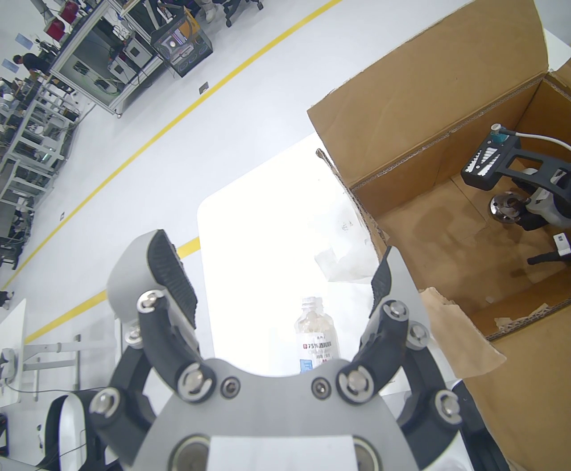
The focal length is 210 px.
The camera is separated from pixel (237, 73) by 1.9 m.
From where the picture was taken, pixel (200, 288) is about 1.4 m away.
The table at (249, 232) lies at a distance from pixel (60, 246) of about 3.4 m.
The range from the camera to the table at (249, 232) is 0.6 m.
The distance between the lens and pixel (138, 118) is 2.6 m.
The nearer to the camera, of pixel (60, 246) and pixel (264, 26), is pixel (264, 26).
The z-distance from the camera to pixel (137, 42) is 2.3 m.
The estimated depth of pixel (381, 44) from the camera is 1.3 m.
